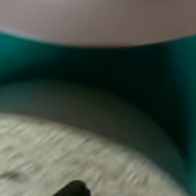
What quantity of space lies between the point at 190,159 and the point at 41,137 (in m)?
0.059

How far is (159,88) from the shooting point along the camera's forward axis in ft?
0.458

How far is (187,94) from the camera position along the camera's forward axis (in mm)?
138

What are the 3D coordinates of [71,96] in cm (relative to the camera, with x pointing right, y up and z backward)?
(-0.9, 0.1, -13.5)

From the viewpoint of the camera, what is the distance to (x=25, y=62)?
147 millimetres

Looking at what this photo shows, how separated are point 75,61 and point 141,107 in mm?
30

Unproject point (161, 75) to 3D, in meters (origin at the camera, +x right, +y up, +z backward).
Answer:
(0.024, 0.008, -0.137)

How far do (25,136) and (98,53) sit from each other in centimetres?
4.2

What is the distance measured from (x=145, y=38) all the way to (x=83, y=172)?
62 millimetres

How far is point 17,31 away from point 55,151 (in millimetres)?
50

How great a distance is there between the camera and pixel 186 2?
111mm

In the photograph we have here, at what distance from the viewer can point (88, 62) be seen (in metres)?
0.141

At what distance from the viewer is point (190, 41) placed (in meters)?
0.129

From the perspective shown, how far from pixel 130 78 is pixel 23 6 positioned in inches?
1.76

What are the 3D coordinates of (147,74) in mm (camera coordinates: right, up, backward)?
(18, 9, -138)

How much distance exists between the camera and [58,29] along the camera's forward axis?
0.121 m

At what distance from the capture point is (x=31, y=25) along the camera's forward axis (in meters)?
0.121

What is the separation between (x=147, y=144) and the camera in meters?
0.126
